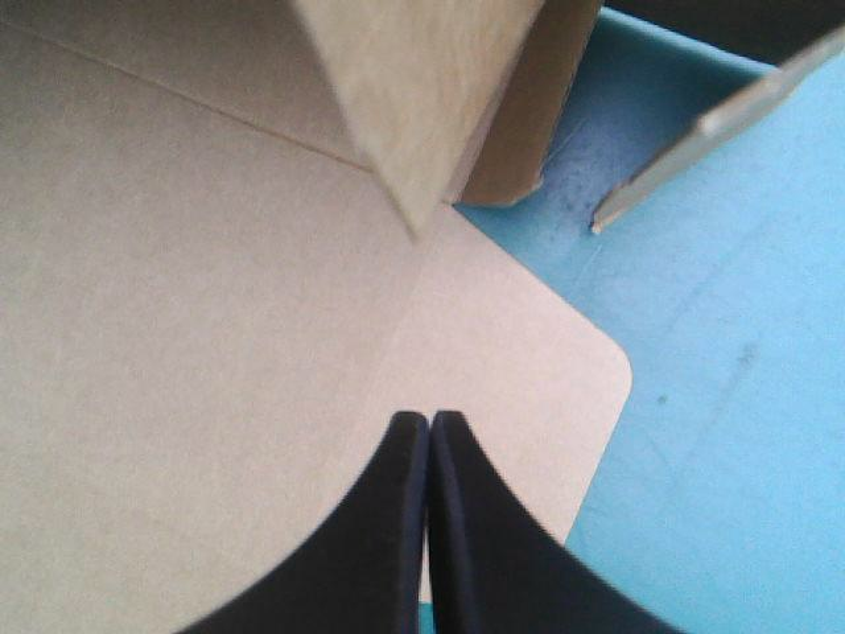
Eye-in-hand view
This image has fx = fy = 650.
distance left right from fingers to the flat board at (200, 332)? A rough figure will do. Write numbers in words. Left by ten centimetres.
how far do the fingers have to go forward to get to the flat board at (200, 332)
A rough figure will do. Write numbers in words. Seventeen centimetres.
